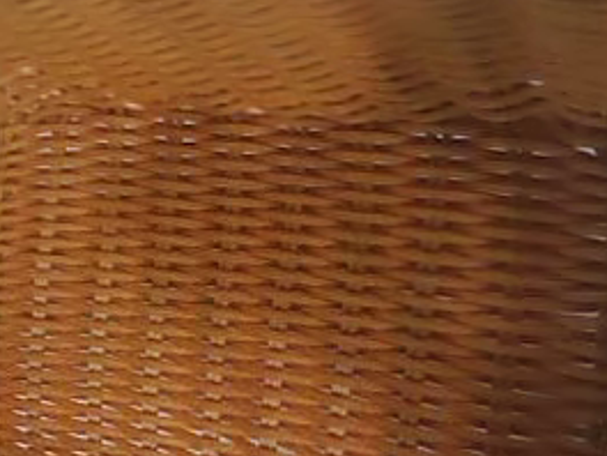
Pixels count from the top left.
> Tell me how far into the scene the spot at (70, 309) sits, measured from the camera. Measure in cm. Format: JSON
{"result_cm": 40}
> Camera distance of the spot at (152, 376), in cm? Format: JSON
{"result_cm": 38}
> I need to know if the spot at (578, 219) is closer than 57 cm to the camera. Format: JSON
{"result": true}
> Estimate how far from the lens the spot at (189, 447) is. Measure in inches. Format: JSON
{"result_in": 15}
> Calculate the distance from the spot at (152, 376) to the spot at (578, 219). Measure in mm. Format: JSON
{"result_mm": 150}
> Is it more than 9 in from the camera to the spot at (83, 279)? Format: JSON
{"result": true}
